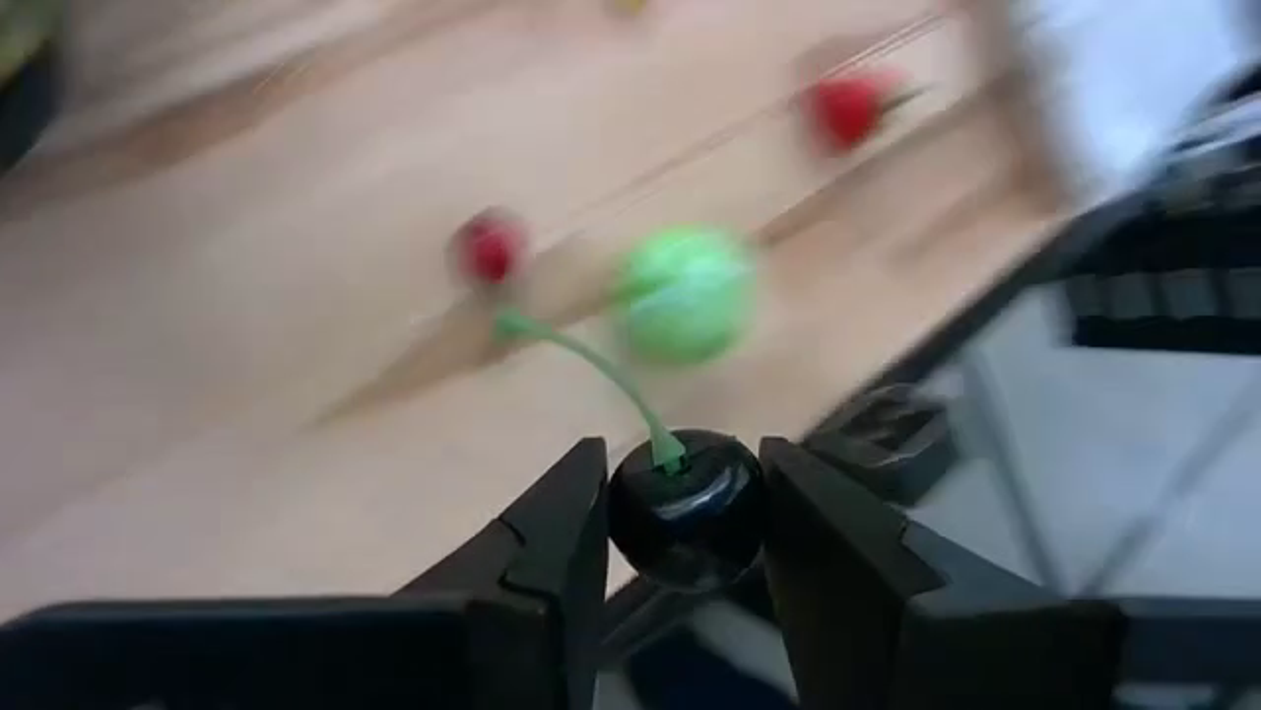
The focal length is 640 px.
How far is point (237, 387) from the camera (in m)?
0.210
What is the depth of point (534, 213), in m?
0.250
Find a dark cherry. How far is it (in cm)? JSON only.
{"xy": [690, 513], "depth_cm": 9.3}
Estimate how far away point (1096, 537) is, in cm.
148.4
